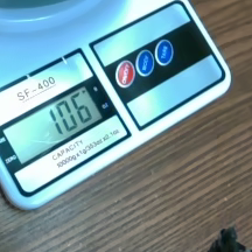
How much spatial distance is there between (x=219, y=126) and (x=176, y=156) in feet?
0.118

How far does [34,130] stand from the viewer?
192 millimetres

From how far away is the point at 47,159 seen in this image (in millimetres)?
191

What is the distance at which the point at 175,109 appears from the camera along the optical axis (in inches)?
8.94

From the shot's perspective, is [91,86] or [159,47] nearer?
[91,86]

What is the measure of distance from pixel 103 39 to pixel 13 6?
0.199ft

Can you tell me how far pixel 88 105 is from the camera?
20.6 centimetres

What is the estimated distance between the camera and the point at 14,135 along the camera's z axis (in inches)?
7.36

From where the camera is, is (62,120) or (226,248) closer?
(226,248)

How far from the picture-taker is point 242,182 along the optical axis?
0.807 feet

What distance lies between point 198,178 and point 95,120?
7.3 cm

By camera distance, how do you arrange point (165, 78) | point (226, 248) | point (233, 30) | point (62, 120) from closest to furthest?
1. point (226, 248)
2. point (62, 120)
3. point (165, 78)
4. point (233, 30)

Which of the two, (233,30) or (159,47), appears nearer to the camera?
(159,47)

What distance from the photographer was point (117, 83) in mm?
215

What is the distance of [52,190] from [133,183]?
52mm

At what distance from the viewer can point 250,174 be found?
0.250 meters

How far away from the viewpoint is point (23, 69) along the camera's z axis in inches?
7.70

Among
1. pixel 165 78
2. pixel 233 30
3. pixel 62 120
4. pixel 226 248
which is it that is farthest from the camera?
pixel 233 30

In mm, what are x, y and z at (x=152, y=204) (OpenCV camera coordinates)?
(13, 44, 222)

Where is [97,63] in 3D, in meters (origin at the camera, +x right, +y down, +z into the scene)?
(-0.016, -0.035, 0.212)

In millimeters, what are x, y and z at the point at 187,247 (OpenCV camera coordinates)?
(32, 67, 222)

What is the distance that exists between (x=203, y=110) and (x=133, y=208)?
0.077m

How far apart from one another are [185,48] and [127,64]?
4.0 centimetres
